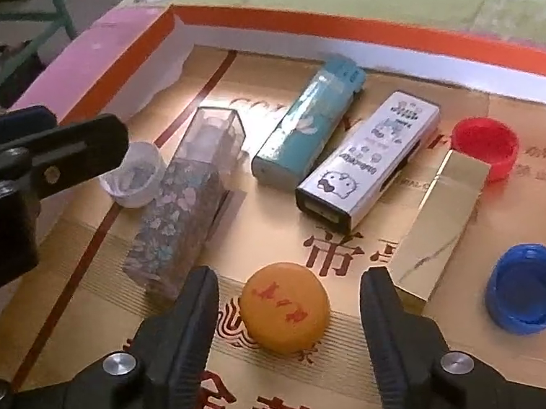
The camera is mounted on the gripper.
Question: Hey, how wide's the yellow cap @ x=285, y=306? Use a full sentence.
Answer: The yellow cap @ x=285, y=306 is roughly 3.0 cm across.

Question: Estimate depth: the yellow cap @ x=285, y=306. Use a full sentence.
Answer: From the lens, the yellow cap @ x=285, y=306 is about 13.9 cm away.

